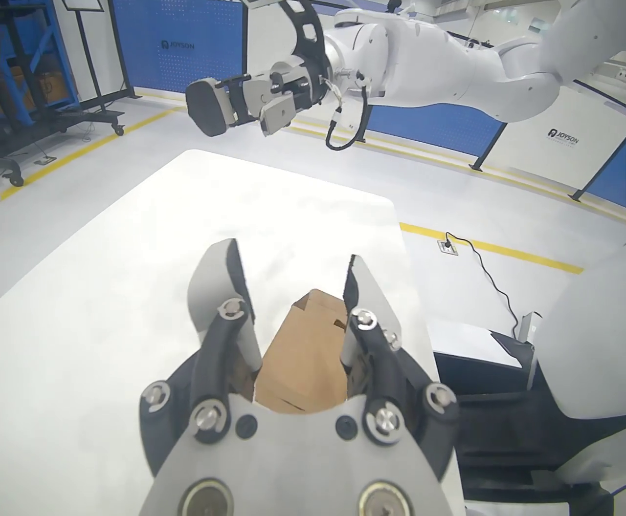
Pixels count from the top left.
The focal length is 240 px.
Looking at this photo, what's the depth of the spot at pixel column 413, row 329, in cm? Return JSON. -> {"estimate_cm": 36.8}
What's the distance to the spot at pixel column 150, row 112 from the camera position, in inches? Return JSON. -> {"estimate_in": 100.1}
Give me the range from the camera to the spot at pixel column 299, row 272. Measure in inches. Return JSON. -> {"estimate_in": 15.8}
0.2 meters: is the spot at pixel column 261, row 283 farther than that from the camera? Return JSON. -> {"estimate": true}
